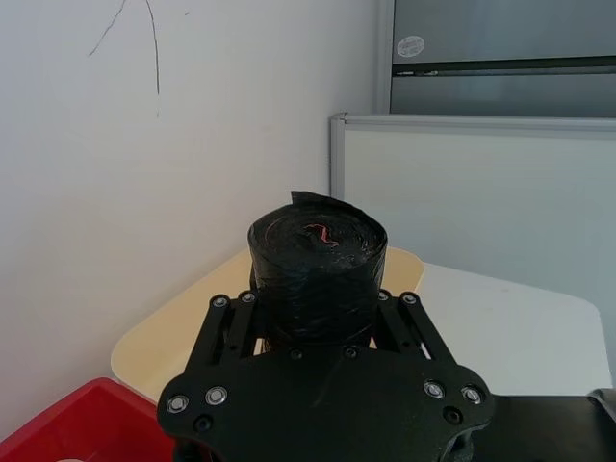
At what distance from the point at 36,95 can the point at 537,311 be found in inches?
27.92

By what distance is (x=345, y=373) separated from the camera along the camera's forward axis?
11.4cm

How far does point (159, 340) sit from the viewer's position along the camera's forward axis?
458 mm

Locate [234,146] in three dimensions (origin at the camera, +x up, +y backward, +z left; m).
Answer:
(0.123, -0.544, 0.104)

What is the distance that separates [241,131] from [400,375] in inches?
19.27

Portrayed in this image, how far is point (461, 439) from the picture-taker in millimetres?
102

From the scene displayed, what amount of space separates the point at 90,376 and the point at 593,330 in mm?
684

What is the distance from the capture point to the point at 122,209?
1.359 feet

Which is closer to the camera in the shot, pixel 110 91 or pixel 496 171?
pixel 110 91

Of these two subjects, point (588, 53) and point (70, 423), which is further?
point (588, 53)

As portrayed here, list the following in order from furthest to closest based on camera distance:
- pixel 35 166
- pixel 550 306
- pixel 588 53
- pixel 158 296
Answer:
pixel 588 53, pixel 550 306, pixel 158 296, pixel 35 166

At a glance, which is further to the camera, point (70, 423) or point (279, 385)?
point (70, 423)

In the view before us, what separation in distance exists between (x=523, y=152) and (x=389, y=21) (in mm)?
494

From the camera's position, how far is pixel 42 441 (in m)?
0.338

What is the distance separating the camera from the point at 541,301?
2.072ft

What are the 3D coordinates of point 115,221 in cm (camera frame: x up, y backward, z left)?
(1.2, -41.0, 20.9)

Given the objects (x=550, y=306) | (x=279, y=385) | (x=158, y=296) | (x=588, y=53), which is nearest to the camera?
(x=279, y=385)

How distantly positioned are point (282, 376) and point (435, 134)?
0.682m

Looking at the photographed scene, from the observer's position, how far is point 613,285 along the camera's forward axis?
68.4 centimetres

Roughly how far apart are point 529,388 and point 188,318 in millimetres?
440

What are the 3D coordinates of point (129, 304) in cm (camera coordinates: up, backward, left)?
(-8.6, -45.0, 21.2)

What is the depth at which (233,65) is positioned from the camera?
0.502 meters

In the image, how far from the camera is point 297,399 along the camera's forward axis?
4.18 inches
